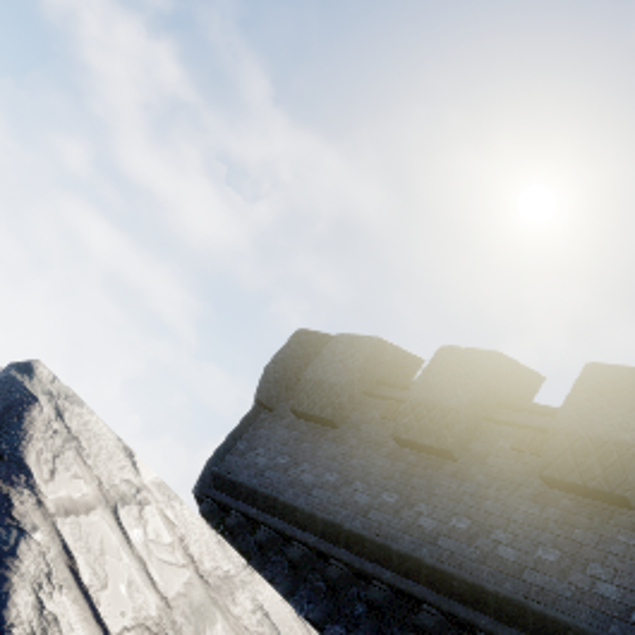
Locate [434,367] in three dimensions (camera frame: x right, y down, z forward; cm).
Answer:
(205, 78, 1294)

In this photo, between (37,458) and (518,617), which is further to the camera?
(518,617)

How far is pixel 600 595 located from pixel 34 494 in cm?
887

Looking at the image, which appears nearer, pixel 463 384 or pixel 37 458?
pixel 37 458

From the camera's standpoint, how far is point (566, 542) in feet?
31.7

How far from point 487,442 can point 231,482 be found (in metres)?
5.43

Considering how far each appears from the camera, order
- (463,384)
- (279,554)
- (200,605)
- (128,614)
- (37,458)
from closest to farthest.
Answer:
(128,614)
(37,458)
(200,605)
(463,384)
(279,554)

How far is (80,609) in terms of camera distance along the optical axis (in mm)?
1257

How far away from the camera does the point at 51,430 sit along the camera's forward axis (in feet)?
5.38

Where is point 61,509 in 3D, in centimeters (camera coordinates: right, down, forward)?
(-42, 31, 143)

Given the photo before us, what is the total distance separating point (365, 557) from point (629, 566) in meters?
4.09

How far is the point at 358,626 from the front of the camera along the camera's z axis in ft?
37.7

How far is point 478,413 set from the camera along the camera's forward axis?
12.0 m

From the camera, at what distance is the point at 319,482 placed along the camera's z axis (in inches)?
532

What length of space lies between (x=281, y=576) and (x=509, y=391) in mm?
4699

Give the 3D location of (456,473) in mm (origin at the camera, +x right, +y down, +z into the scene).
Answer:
(2152, 2241, 11678)

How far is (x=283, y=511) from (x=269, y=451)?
170 centimetres

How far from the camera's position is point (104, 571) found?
1.42m

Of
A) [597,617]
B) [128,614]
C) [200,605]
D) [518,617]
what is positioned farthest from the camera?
[518,617]

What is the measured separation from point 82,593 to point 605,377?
1013cm

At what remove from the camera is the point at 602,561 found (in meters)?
9.18

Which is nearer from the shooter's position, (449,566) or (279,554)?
(449,566)

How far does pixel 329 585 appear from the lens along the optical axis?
12098mm
